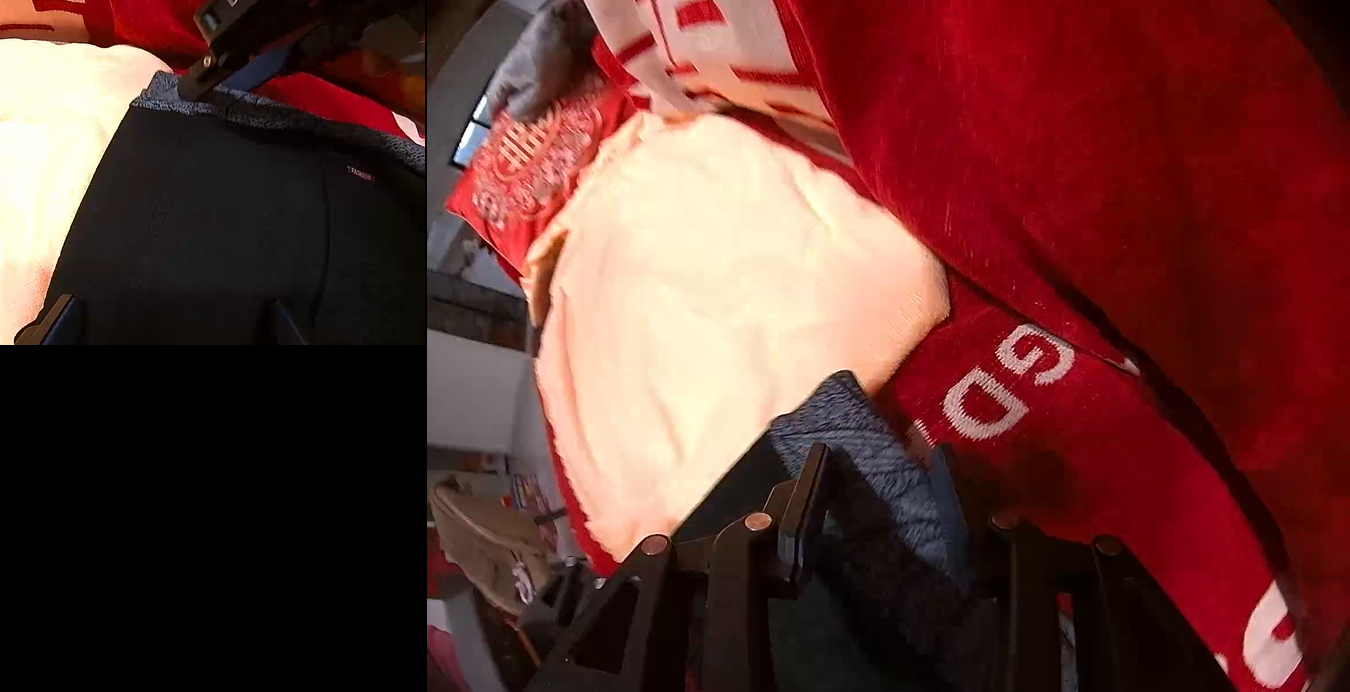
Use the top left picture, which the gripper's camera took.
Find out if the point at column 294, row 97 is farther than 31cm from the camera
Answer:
no
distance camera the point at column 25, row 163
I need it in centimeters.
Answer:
~13.8cm
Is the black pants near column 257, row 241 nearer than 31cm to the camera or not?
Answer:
yes
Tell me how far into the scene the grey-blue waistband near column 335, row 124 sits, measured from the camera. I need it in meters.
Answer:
~0.172m
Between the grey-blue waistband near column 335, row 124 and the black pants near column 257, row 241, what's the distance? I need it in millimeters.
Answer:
~96mm
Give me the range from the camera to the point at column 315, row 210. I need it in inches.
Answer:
~5.7in
